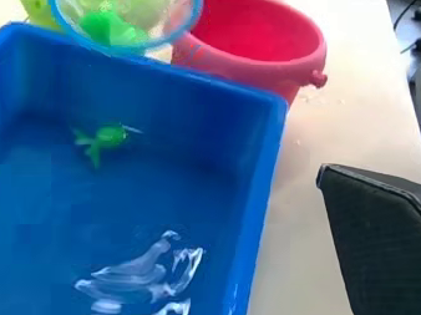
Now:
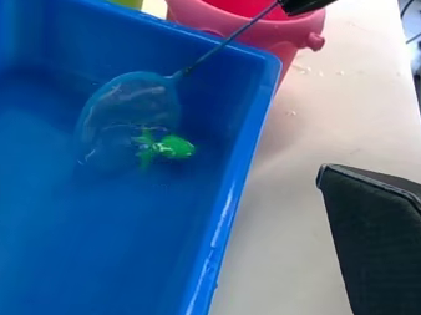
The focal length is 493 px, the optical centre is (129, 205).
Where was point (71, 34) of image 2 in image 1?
[81, 80]
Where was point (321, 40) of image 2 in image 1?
[324, 77]
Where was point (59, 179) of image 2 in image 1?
[77, 224]
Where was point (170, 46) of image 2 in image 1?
[178, 90]
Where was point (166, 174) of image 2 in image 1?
[180, 214]
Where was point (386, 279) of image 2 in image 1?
on the gripper
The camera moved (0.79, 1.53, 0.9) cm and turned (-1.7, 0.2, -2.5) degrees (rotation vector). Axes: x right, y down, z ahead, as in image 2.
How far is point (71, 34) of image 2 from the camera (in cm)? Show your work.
Same point in image 1: (81, 80)
Lens distortion: small
Without the rotation = (81, 80) rotated by (1.7, -0.2, 2.5) degrees = (85, 62)
Parallax in y = 62 - 34 = 28 px
Pixels from centre = 62 - 205 = -143 px
Depth = (focal length · move down - pixels from centre · move ahead) / parallax = (493 · 1.53 - (-143) · 0.9) / 28 = (754.29 - (-128.7)) / 28 = 882.99 / 28 = 31.5 cm
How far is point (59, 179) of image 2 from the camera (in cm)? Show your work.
Same point in image 1: (77, 224)
Lens distortion: small
Without the rotation = (77, 224) rotated by (1.7, -0.2, 2.5) degrees = (75, 207)
Parallax in y = 207 - 179 = 28 px
Pixels from centre = 207 - 205 = 2 px
Depth = (focal length · move down - pixels from centre · move ahead) / parallax = (493 · 1.53 - 2 · 0.9) / 28 = (754.29 - 1.8) / 28 = 752.49 / 28 = 26.9 cm
